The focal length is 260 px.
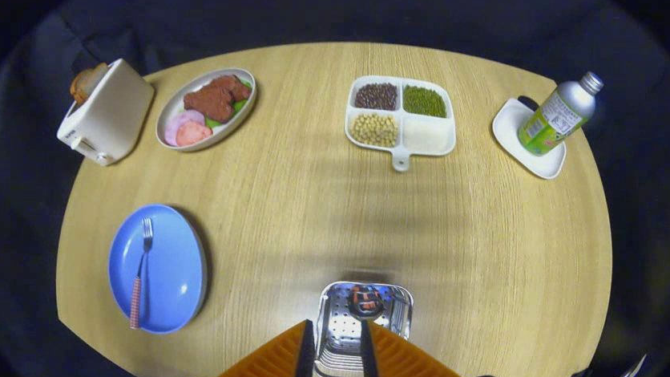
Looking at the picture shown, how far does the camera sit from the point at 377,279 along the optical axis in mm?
278

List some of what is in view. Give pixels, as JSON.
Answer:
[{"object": "shiny wire cutlery holder", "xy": [341, 327]}]

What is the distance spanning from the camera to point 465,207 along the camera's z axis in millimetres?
300

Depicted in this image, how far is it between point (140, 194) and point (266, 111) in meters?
0.272

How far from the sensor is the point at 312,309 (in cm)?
27.2

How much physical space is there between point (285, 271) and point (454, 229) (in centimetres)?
21.3

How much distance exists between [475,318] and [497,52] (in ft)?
2.095

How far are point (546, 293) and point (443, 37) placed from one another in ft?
1.984

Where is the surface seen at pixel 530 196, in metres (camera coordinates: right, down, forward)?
(0.271, 0.002, 0.293)

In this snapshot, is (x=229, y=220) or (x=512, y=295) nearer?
(x=512, y=295)

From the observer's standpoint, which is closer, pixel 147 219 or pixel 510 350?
pixel 510 350

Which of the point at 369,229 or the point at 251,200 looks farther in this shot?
the point at 251,200

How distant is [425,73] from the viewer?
412 mm

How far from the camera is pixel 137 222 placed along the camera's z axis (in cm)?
32.4

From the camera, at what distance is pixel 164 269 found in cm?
30.1

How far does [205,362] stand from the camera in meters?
0.250

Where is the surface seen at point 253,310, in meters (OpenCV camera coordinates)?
(-0.101, 0.169, 0.278)

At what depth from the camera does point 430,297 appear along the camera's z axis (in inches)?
10.20
